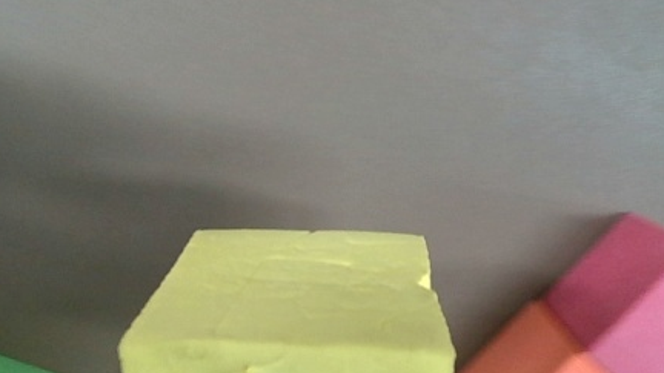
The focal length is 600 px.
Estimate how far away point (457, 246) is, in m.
0.283
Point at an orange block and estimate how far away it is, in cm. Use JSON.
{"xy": [532, 366], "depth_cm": 24.7}
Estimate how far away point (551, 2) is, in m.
0.273
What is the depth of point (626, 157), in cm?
27.8
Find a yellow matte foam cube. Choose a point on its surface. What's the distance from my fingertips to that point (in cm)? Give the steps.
Where the fingertips would meet: at (304, 355), depth ~ 16.4 cm
Yellow matte foam cube: at (286, 359), depth ~ 10.2 cm
Ahead = object depth - fingertip depth = 10.2 - 16.4 = -6.2 cm
Right of the fingertips ~ 0.1 cm
Down from the fingertips ~ -2.2 cm
Total distance = sqrt(ahead**2 + right**2 + down**2) = sqrt((-6.2)**2 + 0.1**2 + (-2.2)**2) = 6.6 cm
